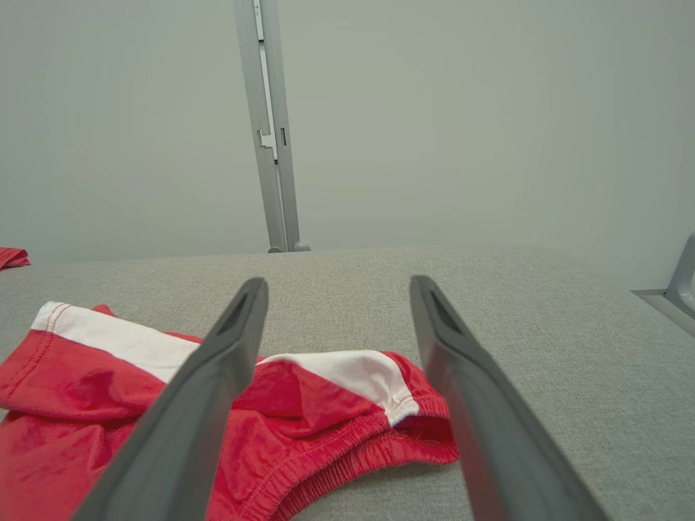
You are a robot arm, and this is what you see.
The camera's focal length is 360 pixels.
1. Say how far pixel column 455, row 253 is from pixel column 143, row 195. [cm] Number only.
68.4
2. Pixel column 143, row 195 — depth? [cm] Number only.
77.4
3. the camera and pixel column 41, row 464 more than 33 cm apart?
no
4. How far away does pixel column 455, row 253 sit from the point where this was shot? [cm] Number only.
49.3
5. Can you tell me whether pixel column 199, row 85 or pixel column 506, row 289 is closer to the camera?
pixel column 506, row 289
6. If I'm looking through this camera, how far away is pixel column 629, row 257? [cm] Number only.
89.8
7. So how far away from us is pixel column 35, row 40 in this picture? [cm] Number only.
62.5
